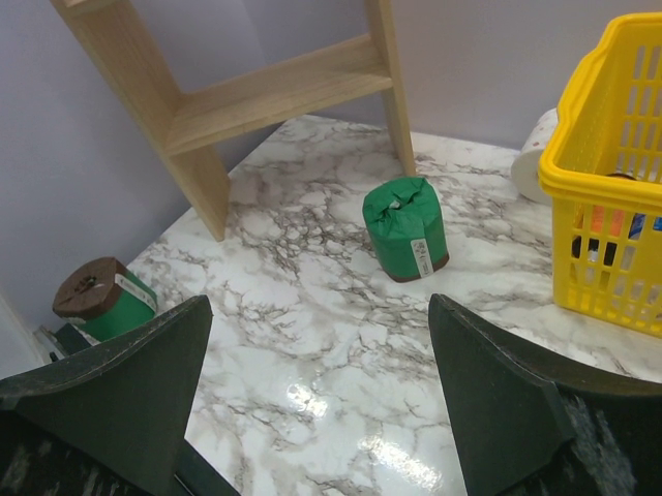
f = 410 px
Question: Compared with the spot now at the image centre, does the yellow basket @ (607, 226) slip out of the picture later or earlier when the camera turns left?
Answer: earlier

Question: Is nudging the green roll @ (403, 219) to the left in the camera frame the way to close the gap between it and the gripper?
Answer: yes

